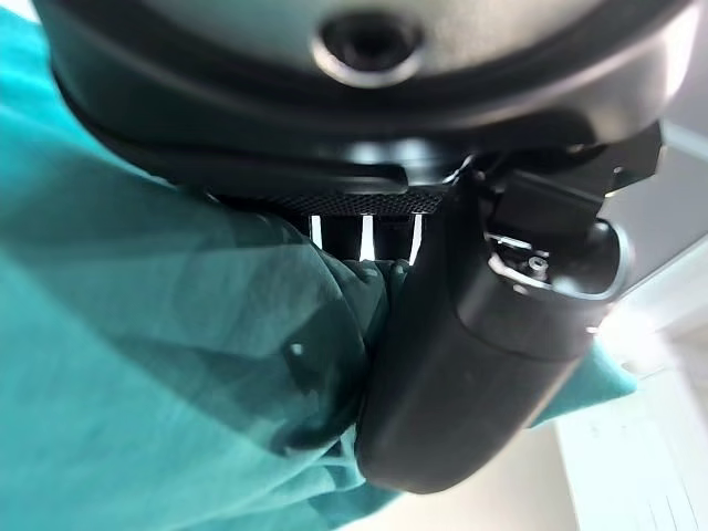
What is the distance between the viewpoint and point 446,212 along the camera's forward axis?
0.066 metres

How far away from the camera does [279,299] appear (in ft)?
0.271

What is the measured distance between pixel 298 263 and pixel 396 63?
5.3cm

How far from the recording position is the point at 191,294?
0.245 feet

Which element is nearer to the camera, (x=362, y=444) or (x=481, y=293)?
(x=481, y=293)

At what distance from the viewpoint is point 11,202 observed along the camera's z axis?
2.21 inches

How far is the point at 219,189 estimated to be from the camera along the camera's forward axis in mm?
69

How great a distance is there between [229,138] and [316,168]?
15 mm

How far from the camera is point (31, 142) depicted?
0.064 metres

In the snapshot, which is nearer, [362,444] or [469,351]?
[469,351]

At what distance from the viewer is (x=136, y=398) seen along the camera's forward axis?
0.066 m

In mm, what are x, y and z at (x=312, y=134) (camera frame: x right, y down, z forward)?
(-9, -22, 52)

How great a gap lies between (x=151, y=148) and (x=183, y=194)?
26 millimetres

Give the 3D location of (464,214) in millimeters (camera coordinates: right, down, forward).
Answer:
(17, -12, 61)

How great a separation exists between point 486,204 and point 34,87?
0.168 meters

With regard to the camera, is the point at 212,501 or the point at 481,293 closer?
the point at 481,293

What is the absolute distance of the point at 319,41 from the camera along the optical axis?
0.041 meters

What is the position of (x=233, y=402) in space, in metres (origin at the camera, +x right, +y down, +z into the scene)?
(-0.031, 0.028, 0.076)

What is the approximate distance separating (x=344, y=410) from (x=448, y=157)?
0.069 m

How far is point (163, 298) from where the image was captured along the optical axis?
0.072 meters

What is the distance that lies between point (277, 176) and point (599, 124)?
5.3 centimetres
